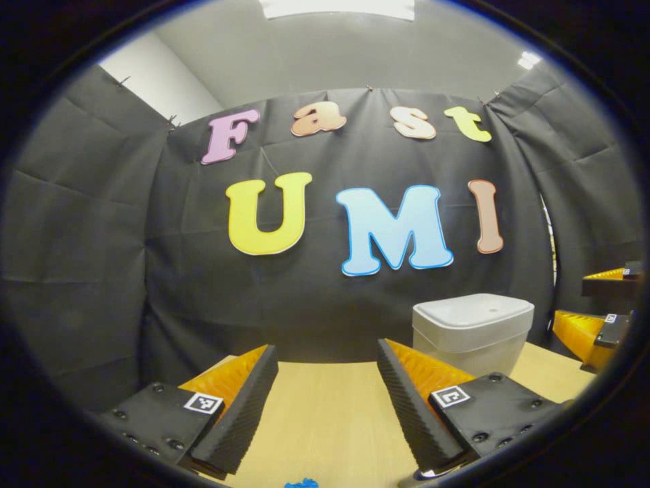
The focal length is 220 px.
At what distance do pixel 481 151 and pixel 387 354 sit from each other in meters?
1.129

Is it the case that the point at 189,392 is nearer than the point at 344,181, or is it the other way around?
the point at 189,392

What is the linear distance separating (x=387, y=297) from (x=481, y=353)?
441 millimetres

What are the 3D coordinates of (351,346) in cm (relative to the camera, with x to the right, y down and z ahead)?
(9.7, 42.0, 69.9)

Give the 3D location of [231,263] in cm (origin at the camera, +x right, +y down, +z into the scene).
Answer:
(-34.2, 8.2, 74.1)

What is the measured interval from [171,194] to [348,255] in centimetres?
83.7

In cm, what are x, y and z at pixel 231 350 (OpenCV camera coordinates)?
(-37.1, 48.4, 71.1)

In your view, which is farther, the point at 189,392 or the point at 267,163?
the point at 267,163

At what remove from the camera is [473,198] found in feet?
2.346

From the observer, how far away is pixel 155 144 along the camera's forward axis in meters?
0.809

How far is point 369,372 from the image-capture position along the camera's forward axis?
23.22 inches

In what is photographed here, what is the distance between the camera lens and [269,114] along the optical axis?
2.680 feet

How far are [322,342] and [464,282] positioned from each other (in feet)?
1.914

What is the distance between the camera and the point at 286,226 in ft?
2.462

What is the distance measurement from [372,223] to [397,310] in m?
0.346

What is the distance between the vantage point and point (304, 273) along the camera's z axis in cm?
73.1

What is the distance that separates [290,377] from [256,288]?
37.6cm

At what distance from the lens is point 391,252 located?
0.702 m

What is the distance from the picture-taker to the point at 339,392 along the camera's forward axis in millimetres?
477

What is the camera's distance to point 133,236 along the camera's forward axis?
0.700 meters

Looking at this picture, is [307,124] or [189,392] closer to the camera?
[189,392]
